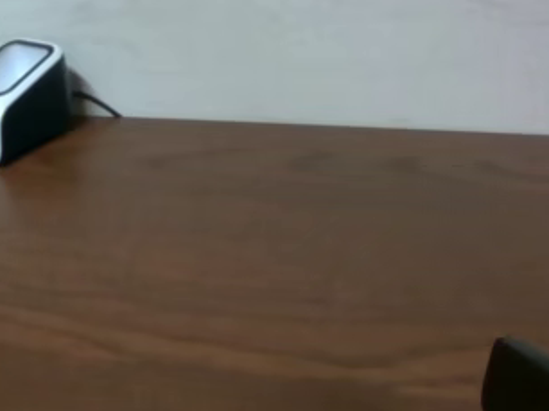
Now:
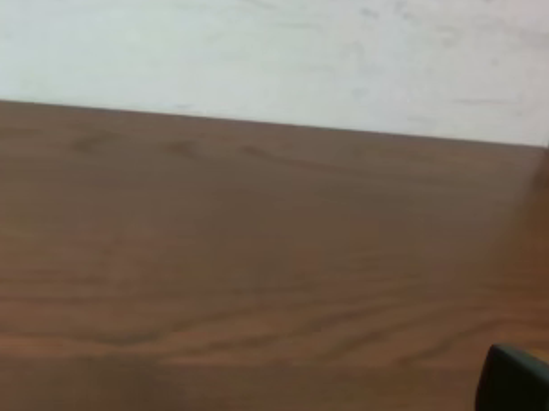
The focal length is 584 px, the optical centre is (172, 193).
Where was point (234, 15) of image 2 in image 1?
[460, 19]
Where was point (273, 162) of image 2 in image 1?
[511, 177]
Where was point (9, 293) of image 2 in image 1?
[235, 309]
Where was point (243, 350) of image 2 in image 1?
hidden
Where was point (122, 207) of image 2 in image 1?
[343, 226]
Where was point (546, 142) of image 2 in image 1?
out of view
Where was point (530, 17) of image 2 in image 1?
out of view
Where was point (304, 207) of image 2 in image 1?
out of view
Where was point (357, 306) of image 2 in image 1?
out of view
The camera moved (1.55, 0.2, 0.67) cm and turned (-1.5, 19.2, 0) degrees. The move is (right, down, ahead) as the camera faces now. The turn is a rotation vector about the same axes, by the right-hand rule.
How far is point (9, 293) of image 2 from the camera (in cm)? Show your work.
Match in image 1: (235, 309)
Lens distortion: small
Corrected for the turn = (235, 309) rotated by (1.5, -19.2, 0) degrees = (37, 295)
Parallax in x = 37 - 9 = 28 px
Pixels from centre = 37 - 172 = -135 px
Depth = (focal length · move right - pixels from centre · move ahead) / parallax = (584 · 1.55 - (-135) · 0.67) / 28 = (905.2 - (-90.45)) / 28 = 995.65 / 28 = 35.6 cm
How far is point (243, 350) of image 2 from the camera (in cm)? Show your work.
Match in image 1: hidden, so can't triangulate
Depth ≈ 33.3 cm
